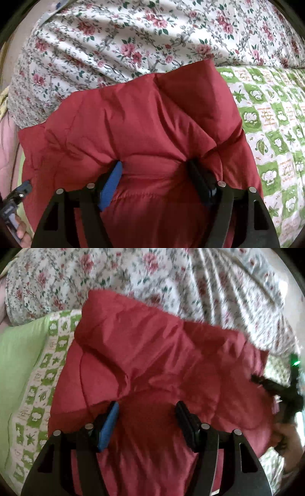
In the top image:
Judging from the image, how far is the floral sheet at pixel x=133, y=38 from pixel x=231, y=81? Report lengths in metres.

0.198 metres

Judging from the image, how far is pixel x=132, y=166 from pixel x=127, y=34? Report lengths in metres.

0.220 metres

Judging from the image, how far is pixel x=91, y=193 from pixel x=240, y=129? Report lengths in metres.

0.140 metres

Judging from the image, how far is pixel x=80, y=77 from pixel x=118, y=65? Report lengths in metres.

0.101 metres

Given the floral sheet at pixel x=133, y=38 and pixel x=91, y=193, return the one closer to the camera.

Pixel x=91, y=193

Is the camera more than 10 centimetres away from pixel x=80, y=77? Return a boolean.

True

